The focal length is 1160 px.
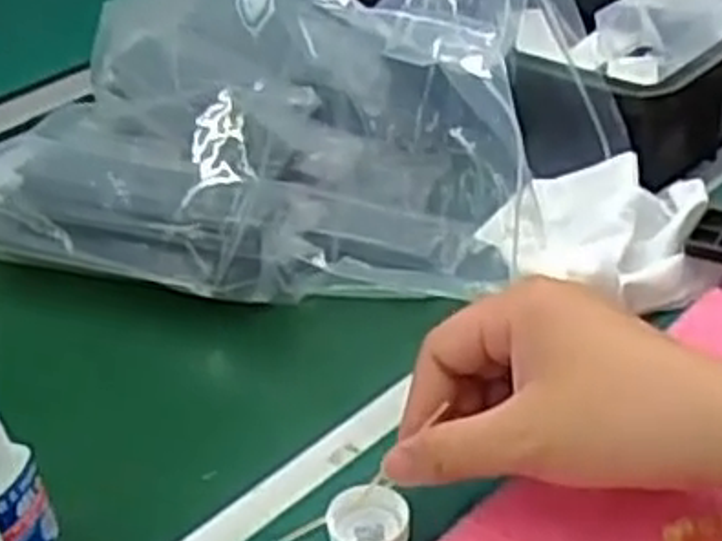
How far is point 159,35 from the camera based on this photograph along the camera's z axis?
0.727 m

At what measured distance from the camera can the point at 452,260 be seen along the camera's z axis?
587 mm

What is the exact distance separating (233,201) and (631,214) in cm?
19.3

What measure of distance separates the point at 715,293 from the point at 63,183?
1.102 feet

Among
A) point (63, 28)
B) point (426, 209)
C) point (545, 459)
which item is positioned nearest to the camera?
point (545, 459)

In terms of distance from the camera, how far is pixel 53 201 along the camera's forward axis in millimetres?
619

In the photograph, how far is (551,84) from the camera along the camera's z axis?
607 millimetres

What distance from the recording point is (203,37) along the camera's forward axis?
0.715 metres

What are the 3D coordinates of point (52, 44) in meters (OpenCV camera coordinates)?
(-0.301, -0.220, 1.163)

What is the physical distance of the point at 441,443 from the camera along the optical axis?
0.405 metres

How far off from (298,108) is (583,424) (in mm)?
317

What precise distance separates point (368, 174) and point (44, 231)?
17.4 cm

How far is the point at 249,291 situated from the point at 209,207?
0.151 ft

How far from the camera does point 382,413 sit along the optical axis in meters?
0.491

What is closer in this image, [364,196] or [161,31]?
[364,196]

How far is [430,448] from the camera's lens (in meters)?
0.410

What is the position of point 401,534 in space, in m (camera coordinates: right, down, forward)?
(0.015, 0.098, 0.427)

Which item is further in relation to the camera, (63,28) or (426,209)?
(63,28)

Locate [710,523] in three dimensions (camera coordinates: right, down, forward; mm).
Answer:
(123, 89, 399)

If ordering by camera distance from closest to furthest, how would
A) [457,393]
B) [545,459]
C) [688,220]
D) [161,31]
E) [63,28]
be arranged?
[545,459], [457,393], [688,220], [161,31], [63,28]

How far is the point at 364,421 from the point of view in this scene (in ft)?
1.609

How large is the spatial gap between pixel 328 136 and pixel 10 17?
0.608 meters
